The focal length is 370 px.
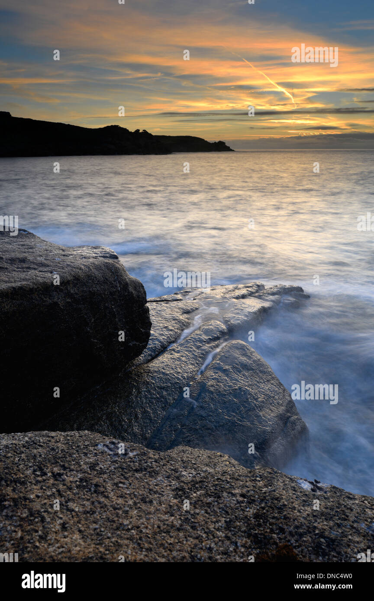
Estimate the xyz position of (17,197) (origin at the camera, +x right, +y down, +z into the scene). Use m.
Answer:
(-9.60, -5.84, 21.28)

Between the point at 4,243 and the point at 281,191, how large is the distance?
27.5 meters

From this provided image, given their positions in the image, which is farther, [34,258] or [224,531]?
[34,258]

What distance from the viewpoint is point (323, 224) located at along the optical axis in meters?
15.6

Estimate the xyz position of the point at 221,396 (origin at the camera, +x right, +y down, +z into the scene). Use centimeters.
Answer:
(33, 90, 350)

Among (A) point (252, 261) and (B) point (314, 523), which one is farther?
(A) point (252, 261)

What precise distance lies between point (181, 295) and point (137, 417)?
119 inches

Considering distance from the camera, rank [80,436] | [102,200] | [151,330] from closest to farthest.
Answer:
[80,436] < [151,330] < [102,200]

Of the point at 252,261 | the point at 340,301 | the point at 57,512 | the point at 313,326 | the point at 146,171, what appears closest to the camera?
the point at 57,512

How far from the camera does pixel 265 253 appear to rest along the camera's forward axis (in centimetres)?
1109

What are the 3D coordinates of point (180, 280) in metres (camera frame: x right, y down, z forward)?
(-0.15, -0.46, 8.48)

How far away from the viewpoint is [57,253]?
3.23 metres

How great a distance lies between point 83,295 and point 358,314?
5599 mm

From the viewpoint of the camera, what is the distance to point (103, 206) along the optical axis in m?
19.6

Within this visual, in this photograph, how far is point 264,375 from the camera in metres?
3.91

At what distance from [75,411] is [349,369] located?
374cm

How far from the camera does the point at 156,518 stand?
1752mm

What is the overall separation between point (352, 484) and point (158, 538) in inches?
103

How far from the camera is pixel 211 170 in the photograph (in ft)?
174

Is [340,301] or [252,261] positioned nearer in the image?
[340,301]

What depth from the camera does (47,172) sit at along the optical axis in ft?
131

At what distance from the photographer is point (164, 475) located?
6.91 feet

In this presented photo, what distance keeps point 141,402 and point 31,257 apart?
1532mm
